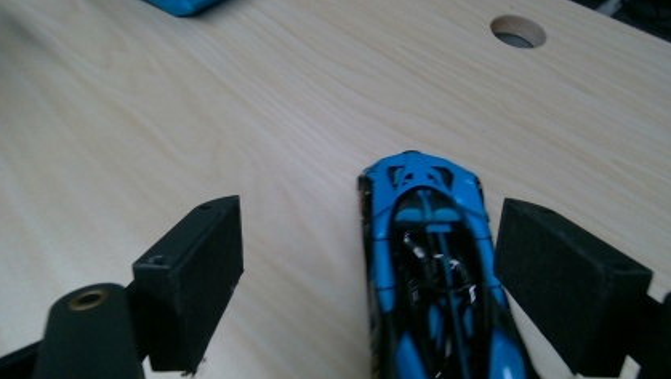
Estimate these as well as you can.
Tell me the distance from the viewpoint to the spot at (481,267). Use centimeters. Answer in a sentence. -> Looking through the camera, the spot at (481,267) is about 16.2 centimeters away.
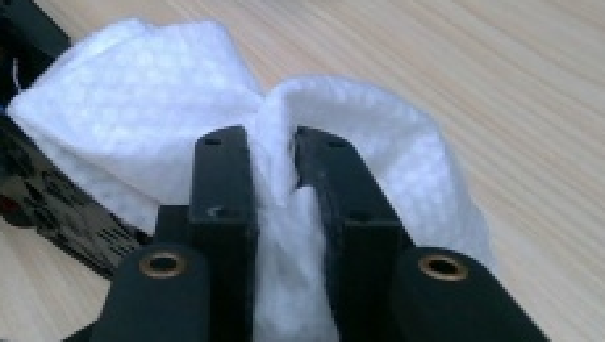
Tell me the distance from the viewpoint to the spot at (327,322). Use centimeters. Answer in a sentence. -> Looking through the camera, the spot at (327,322) is about 7.9 centimeters away.
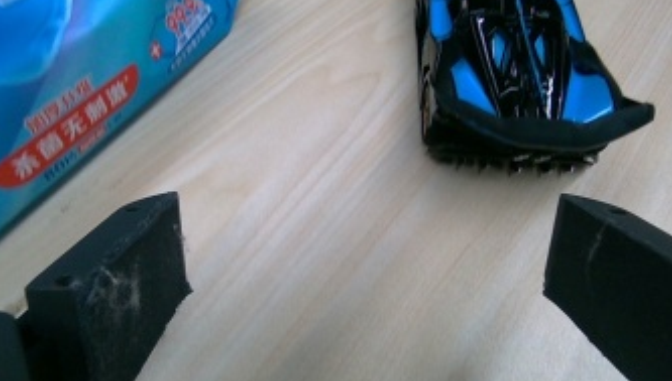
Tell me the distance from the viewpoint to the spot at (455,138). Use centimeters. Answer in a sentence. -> Looking through the camera, the spot at (455,138) is about 15.2 centimeters away.
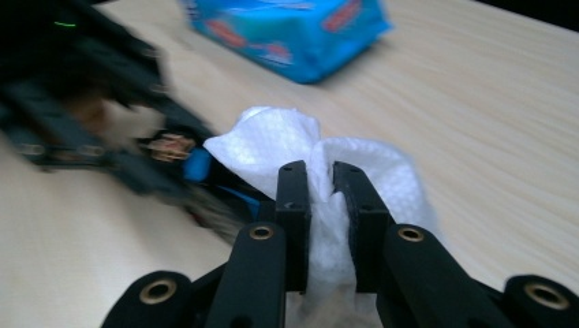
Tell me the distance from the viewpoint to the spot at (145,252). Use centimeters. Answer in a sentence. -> Looking through the camera, the spot at (145,252) is about 17.6 centimeters away.
